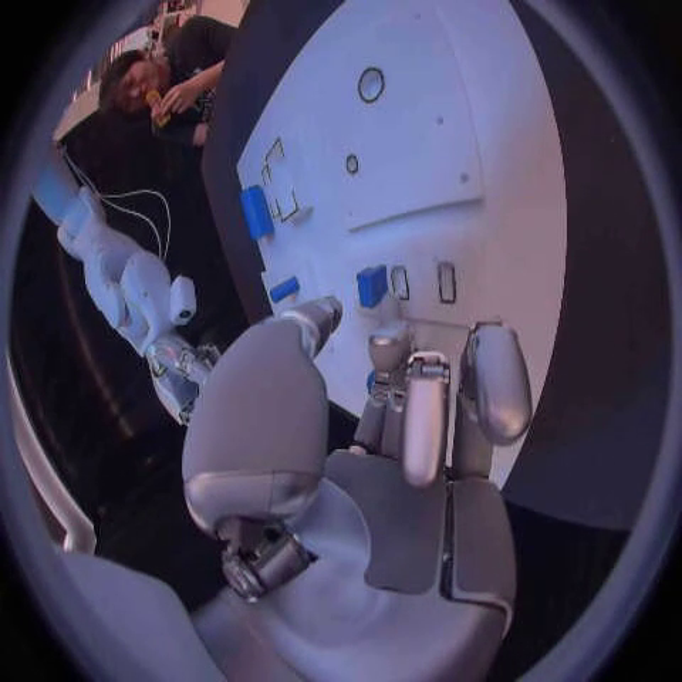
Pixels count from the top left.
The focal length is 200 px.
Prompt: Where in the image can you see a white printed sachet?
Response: white printed sachet not visible

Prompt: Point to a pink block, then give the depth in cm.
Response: no pink block in view

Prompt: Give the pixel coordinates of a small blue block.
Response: (374, 284)

